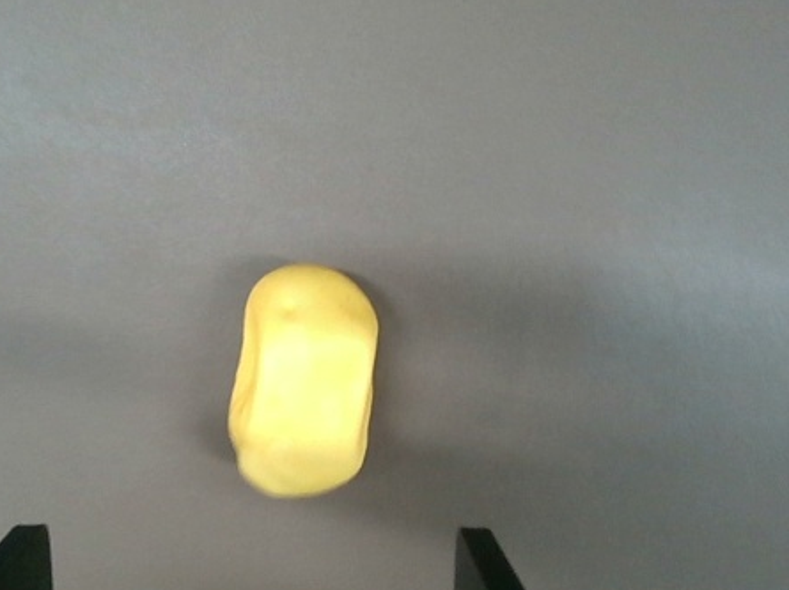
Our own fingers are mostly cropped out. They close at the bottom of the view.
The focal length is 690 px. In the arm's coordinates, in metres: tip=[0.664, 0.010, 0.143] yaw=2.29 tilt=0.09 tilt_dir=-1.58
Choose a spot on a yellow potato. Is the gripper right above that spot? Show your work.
Yellow potato: pixel (302, 385)
Where the gripper would land: (281, 492)
Offset right in the image ≈ 0.008 m
Offset up in the image ≈ 0.037 m
Image right, in the arm's axes = (cos(yaw), sin(yaw)) = (cos(2.29), sin(2.29)) = (-0.659, 0.752)
Image up, in the arm's axes = (-sin(yaw), cos(yaw)) = (-0.752, -0.659)
Move = offset right × image right + offset up × image up = 0.008 × (-0.659, 0.752) + 0.037 × (-0.752, -0.659) = (-0.033, -0.018) m
Goal = tip + move = (0.664, 0.010) + (-0.033, -0.018) = (0.631, -0.008) m
Length of the move = √((-0.033)² + (-0.018)²) = 0.038 m
Lined up (within 0.02 m)? 0.038 ≥ 0.02, so no
